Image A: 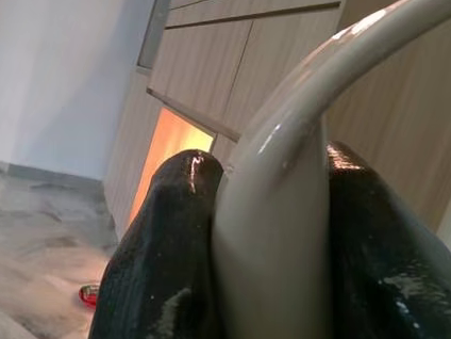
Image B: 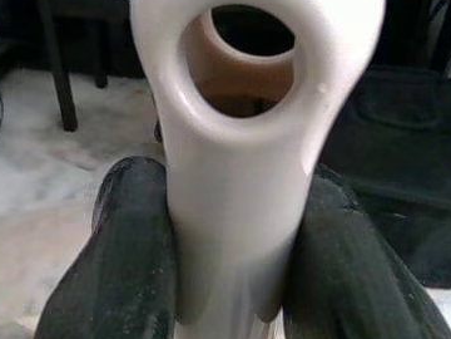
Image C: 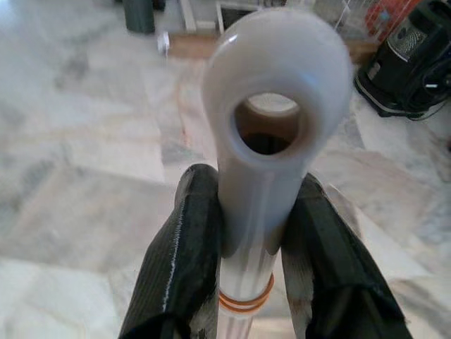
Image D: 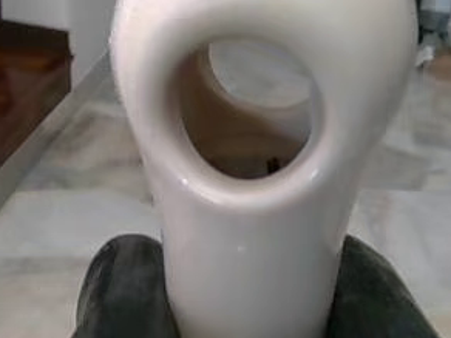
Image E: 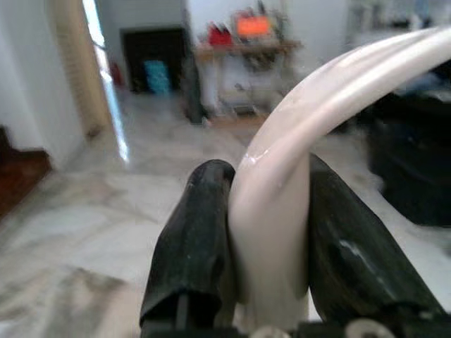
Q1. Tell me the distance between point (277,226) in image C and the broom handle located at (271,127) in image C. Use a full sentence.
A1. As the crow flies, point (277,226) in image C to the broom handle located at (271,127) in image C is 3 centimetres.

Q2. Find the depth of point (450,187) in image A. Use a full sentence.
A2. From where the picture was taken, point (450,187) in image A is about 94 centimetres away.

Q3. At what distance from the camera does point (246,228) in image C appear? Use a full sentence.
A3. Along the camera's viewing axis, point (246,228) in image C is 8 centimetres out.

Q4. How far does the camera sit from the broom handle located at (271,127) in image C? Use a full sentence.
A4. The broom handle located at (271,127) in image C has a depth from the camera of 7 centimetres.

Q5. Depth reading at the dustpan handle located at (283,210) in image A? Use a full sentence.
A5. The camera's distance to the dustpan handle located at (283,210) in image A comes out to 6 centimetres.

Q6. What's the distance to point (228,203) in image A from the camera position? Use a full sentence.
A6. Point (228,203) in image A appears at a camera distance of 7 centimetres.

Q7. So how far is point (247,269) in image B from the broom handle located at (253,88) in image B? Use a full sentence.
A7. The distance separating point (247,269) in image B and the broom handle located at (253,88) in image B is roughly 3 centimetres.

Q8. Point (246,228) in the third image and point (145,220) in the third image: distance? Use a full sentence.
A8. Measured in 3D, the distance from point (246,228) in the third image to point (145,220) in the third image is 84 centimetres.

